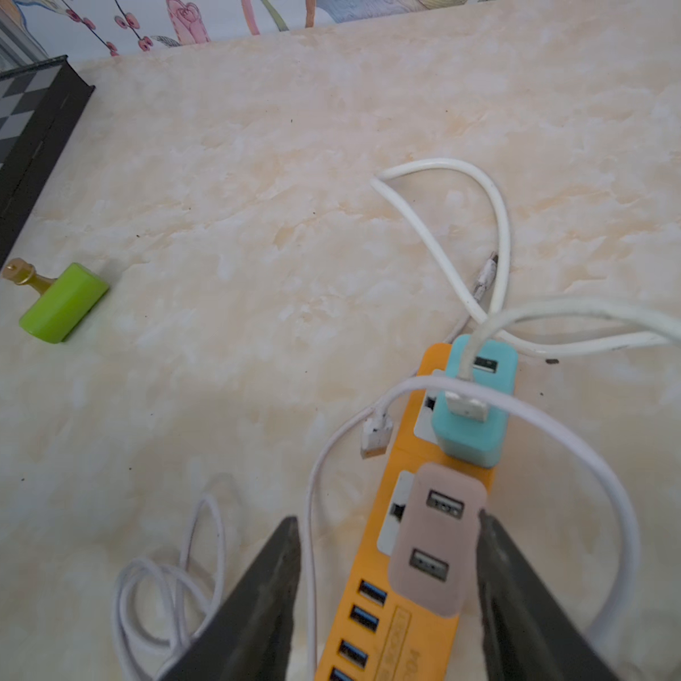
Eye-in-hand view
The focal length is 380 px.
<question>In the frame, which way do you look from the orange power strip located at (390, 639) to find the teal adapter located at (470, 438): down or up?</question>
<answer>Up</answer>
<question>Name the horizontal side of the gripper, as seen in the picture, where the teal adapter located at (470, 438) is.</question>
<answer>Right</answer>
